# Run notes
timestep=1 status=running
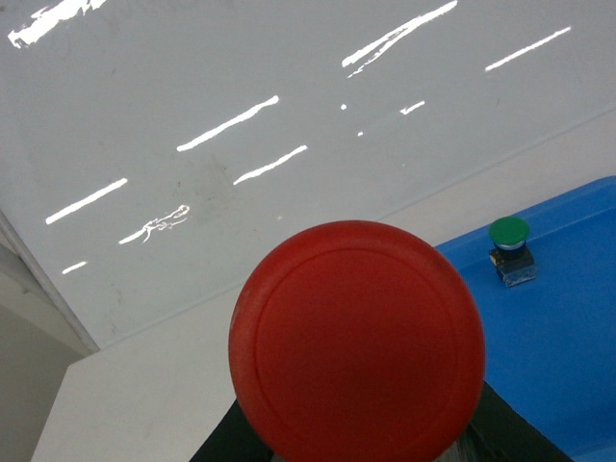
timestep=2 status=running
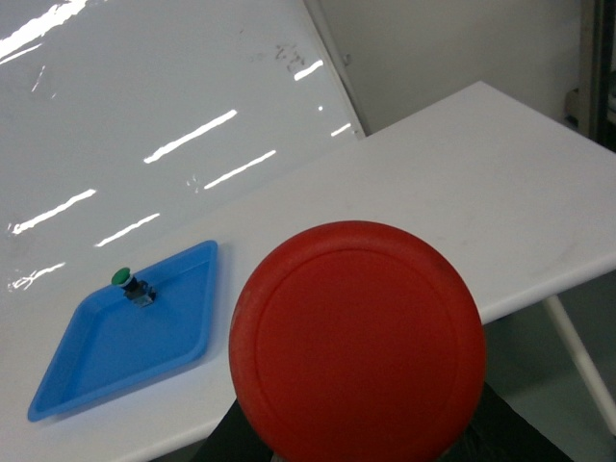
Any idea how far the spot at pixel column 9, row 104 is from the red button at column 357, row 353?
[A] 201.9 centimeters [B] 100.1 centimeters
[B] 100.1 centimeters
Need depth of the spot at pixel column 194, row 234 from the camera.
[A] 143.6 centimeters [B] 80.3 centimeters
[B] 80.3 centimeters
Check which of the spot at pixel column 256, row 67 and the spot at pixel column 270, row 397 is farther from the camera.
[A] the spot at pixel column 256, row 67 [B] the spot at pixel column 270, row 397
[A] the spot at pixel column 256, row 67
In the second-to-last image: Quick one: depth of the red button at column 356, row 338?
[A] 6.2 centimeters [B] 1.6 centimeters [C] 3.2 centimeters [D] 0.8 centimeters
[A] 6.2 centimeters
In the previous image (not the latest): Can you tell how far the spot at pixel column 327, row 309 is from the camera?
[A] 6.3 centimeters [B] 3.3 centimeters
[A] 6.3 centimeters
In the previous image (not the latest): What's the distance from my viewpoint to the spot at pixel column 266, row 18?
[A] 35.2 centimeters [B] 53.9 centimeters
[B] 53.9 centimeters
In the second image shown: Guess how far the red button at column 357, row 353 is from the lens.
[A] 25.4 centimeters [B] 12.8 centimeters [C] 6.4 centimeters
[C] 6.4 centimeters
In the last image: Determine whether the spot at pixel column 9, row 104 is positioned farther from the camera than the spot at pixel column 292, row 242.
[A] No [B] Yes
[B] Yes
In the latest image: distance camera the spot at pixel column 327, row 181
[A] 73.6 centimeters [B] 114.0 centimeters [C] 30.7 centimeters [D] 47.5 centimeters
[A] 73.6 centimeters
